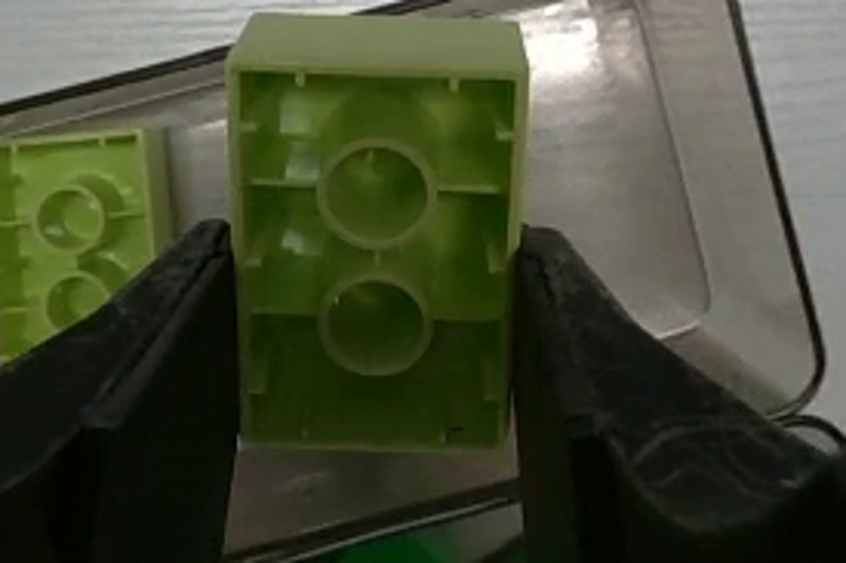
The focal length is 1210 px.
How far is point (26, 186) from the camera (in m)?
0.222
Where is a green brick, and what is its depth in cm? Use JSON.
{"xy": [373, 124], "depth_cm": 13.7}
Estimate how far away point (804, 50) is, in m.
0.250
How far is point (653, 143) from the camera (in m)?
0.249
